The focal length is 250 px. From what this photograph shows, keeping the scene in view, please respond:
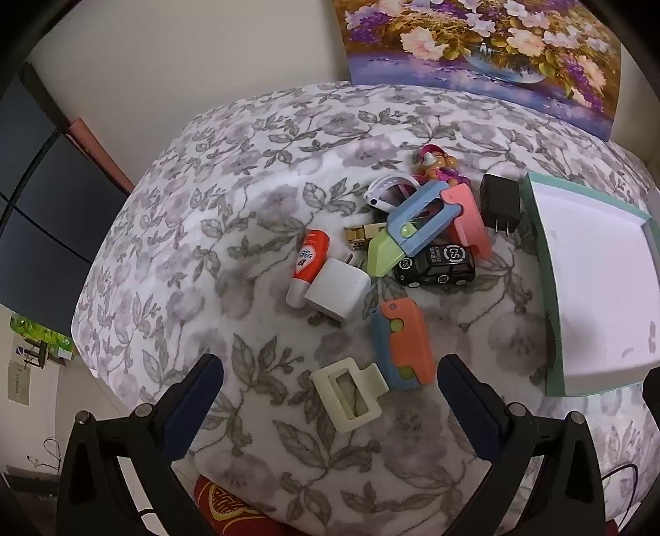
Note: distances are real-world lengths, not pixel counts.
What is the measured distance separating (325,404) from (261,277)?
147 millimetres

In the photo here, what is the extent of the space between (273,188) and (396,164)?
0.158 meters

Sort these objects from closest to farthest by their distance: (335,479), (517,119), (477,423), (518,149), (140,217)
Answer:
1. (477,423)
2. (335,479)
3. (518,149)
4. (517,119)
5. (140,217)

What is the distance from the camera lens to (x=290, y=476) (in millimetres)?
170

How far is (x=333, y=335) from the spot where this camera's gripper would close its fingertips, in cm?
8.6

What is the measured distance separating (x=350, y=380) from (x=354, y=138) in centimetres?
31.3

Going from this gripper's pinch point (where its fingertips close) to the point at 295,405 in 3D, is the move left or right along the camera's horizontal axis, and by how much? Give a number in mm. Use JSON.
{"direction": "left", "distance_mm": 28}

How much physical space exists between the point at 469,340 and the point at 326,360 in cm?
12.2

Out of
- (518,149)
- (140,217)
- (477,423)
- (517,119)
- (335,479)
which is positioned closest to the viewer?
(477,423)

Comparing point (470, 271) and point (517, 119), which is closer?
point (470, 271)

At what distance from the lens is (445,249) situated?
0.194 meters

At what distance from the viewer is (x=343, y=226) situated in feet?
0.847

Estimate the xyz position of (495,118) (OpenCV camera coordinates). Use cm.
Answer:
(27.2, -26.9, 28.0)

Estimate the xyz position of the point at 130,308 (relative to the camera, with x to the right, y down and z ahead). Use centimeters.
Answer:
(-30.4, 3.9, 29.9)

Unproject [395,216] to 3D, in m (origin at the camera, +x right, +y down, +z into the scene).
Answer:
(0.054, -0.055, 0.197)

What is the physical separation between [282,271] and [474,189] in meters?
0.231

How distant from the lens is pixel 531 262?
192mm

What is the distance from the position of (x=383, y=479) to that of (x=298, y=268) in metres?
0.198

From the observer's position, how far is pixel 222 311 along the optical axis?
9.93 inches

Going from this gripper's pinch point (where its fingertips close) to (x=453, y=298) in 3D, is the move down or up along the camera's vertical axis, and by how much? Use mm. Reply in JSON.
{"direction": "up", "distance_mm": 22}

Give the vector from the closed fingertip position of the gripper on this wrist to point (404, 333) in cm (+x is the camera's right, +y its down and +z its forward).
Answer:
(5.7, 0.3, 5.1)

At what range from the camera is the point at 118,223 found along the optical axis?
429mm

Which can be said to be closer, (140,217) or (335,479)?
(335,479)

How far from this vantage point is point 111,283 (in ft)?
1.125

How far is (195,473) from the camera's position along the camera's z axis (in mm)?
183

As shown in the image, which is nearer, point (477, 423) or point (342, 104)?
point (477, 423)

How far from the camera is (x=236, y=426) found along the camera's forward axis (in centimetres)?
19.9
